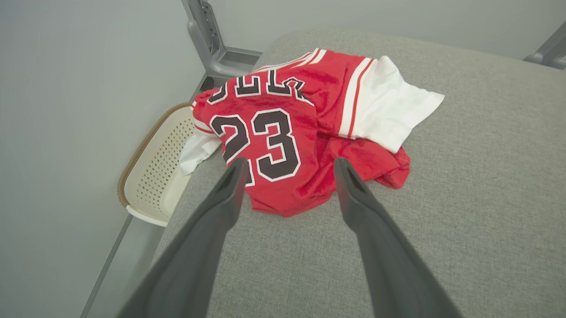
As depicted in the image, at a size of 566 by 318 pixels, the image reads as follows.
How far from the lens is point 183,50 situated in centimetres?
61.9

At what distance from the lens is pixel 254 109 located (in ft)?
0.76

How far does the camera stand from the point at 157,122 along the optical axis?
55.2 cm

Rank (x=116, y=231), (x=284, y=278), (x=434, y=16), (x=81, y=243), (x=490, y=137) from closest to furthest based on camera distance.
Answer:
(x=284, y=278)
(x=490, y=137)
(x=81, y=243)
(x=116, y=231)
(x=434, y=16)

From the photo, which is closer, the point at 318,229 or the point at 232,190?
the point at 232,190

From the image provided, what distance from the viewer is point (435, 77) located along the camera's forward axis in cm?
29.2

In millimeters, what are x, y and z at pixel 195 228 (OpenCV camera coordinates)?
(-27, 24, 68)

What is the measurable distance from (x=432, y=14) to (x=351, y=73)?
1.610 feet

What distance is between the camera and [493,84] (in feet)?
0.92

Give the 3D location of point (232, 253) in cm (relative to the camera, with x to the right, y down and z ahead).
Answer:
(-4.8, 9.8, 20.6)

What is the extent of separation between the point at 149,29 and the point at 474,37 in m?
0.82

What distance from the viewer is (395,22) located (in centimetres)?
58.5

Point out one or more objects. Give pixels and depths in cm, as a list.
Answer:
- basket (152,185): 54.3 cm
- jersey (309,84): 24.3 cm

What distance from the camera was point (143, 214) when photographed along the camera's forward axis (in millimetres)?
414

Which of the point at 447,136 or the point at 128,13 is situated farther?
the point at 128,13

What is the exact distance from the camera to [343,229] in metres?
0.20

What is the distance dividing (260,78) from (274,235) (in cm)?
15.7

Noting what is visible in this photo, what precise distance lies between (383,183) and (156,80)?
0.56 m
